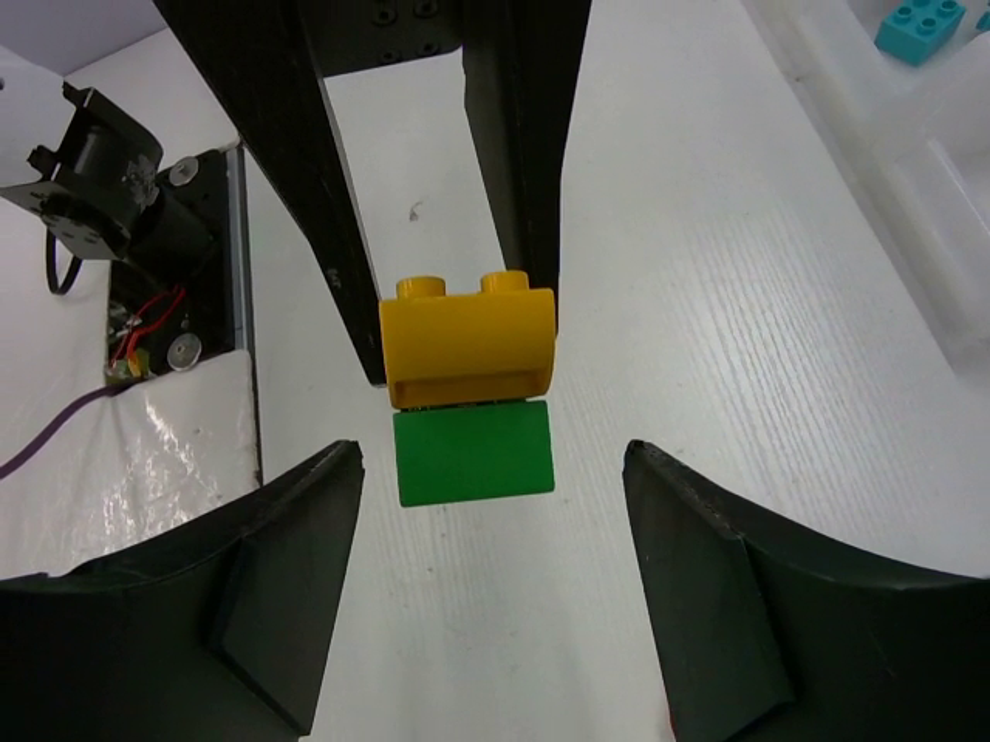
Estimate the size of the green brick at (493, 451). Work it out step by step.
Physical size ≈ 3.1 cm
Endpoints: (396, 460), (550, 446)
Apparent size = √((550 - 396)² + (460 - 446)²) = 155 px
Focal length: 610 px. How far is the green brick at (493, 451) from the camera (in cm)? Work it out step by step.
Depth = focal length × physical size / apparent size = 610 × 3.1 / 155 = 12.2 cm
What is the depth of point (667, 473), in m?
0.116
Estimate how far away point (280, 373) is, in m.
0.431
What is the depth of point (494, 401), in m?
0.122
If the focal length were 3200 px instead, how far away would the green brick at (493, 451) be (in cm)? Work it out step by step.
Depth = focal length × physical size / apparent size = 3200 × 3.1 / 155 = 64.0 cm
